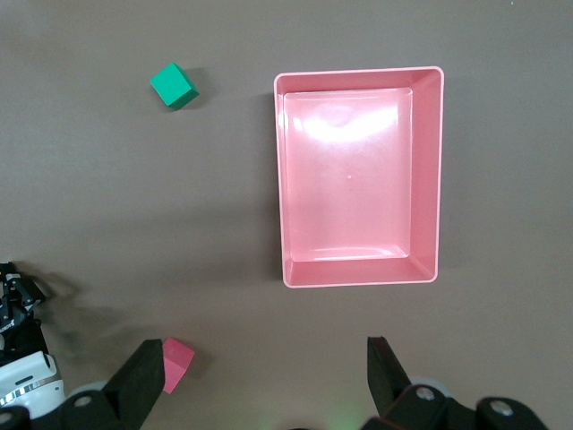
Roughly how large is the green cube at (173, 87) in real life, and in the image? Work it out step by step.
True size ≈ 5.2 cm
Opposite edges: (160, 97), (187, 77)
Apparent size = sqrt((187 - 160)^2 + (97 - 77)^2) = 34 px
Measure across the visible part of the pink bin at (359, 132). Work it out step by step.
True size ≈ 32.3 cm
Opposite edges: (358, 70), (368, 284)
Apparent size = sqrt((368 - 358)^2 + (284 - 70)^2) = 214 px
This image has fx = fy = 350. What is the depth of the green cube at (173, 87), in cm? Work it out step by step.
Depth = focal length * true size / apparent size = 350 * 5.2 / 34 = 53.5 cm
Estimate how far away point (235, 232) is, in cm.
63.1
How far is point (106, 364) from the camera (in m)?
0.687
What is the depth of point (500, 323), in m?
0.655
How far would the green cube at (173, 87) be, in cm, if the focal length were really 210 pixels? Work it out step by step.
Depth = focal length * true size / apparent size = 210 * 5.2 / 34 = 32.1 cm
